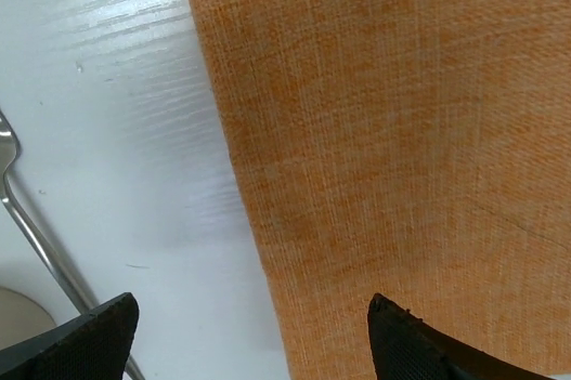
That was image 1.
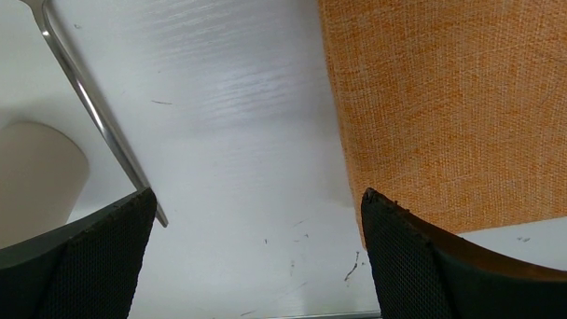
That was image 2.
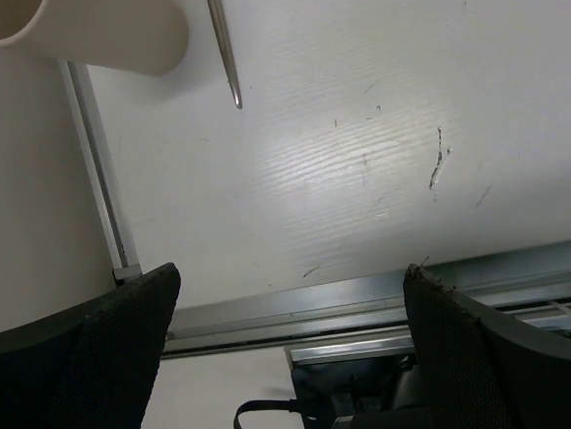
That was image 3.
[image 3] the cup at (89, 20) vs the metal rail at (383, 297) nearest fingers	metal rail
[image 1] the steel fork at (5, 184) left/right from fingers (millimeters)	114 left
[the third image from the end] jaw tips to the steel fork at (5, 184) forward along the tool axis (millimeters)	64
